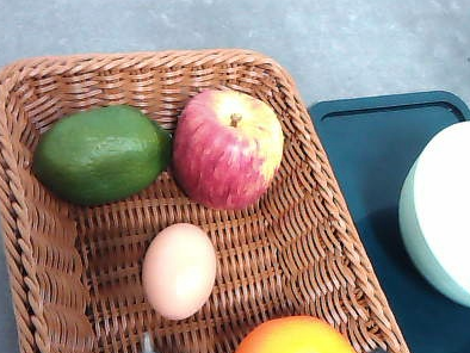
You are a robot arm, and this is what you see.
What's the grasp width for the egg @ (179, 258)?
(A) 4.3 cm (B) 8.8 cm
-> A
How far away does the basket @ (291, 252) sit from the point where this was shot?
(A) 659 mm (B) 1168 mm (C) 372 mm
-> C
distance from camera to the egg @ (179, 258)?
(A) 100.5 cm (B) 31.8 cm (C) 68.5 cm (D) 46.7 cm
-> B
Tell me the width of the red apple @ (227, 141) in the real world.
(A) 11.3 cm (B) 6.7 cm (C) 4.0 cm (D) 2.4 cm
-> B
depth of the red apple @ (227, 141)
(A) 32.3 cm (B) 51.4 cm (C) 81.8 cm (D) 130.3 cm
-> A
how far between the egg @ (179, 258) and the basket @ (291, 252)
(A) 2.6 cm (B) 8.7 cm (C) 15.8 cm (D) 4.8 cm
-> B
